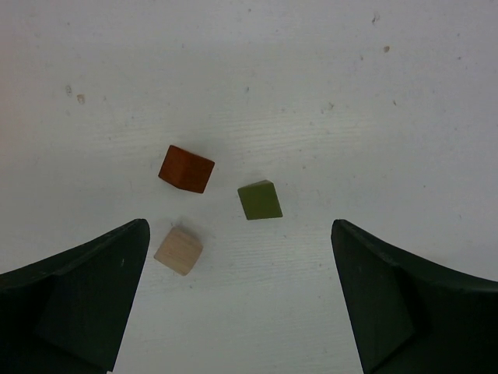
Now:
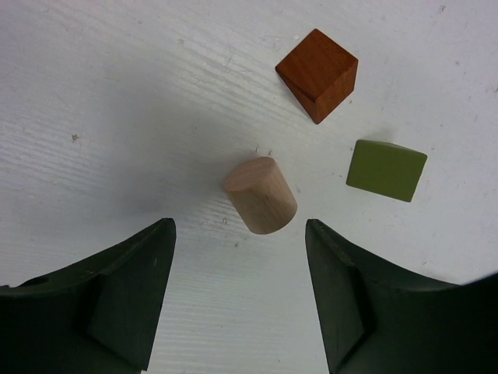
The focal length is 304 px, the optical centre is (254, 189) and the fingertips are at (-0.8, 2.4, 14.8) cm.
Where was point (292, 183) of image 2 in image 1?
[206, 235]
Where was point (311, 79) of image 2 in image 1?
[174, 176]
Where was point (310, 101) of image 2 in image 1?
[180, 188]
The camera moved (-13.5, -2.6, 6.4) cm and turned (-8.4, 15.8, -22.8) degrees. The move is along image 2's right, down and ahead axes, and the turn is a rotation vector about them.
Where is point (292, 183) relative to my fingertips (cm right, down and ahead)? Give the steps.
Match in image 1: (206, 235)
Lens distortion: small
Corrected for the turn = (206, 235) rotated by (8.4, -15.8, 22.8) degrees = (110, 152)
Shift in x = 110 - 292 = -182 px
Pixels from centre = 110 - 254 = -144 px
Depth = (focal length * move right - pixels from centre * move ahead) / shift = (304 * (-13.5) - (-144) * 6.4) / (-182) = (-4104 - (-921.6)) / (-182) = -3182.4 / (-182) = 17.5 cm
Right of the camera = (x - centre x) * depth / focal length = (292 - 254) * 17.5 / 304 = 2.2 cm
Down from the camera = (y - centre y) * depth / focal length = (183 - 189) * 17.5 / 304 = -0.3 cm
From the fingertips = (right, down, depth) - fingertips = (2.2, -0.3, 17.5) - (-0.8, 2.4, 14.8) = (3.0, -2.7, 2.7) cm
Would closing now pinch that exact spot? no
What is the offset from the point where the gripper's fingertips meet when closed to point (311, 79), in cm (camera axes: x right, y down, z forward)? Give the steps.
Match in image 1: (174, 176)
Lens distortion: small
Corrected for the turn = (174, 176) rotated by (8.4, -15.8, 22.8) degrees = (97, 75)
Shift in x = 97 - 311 = -214 px
Pixels from centre = 97 - 254 = -157 px
Depth = (focal length * move right - pixels from centre * move ahead) / shift = (304 * (-13.5) - (-157) * 6.4) / (-214) = (-4104 - (-1004.8)) / (-214) = -3099.2 / (-214) = 14.5 cm
Right of the camera = (x - centre x) * depth / focal length = (311 - 254) * 14.5 / 304 = 2.7 cm
Down from the camera = (y - centre y) * depth / focal length = (79 - 189) * 14.5 / 304 = -5.2 cm
From the fingertips = (right, down, depth) - fingertips = (2.7, -5.2, 14.5) - (-0.8, 2.4, 14.8) = (3.5, -7.6, -0.3) cm
Would closing now pinch that exact spot? no
